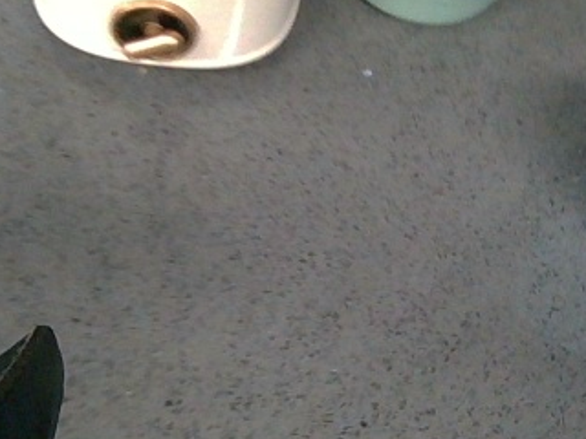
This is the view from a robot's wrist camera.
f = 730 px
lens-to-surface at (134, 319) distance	31 cm
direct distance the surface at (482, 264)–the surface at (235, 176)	13 cm
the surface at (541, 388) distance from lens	32 cm
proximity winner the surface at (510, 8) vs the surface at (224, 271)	the surface at (224, 271)
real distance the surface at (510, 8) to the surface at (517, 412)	24 cm
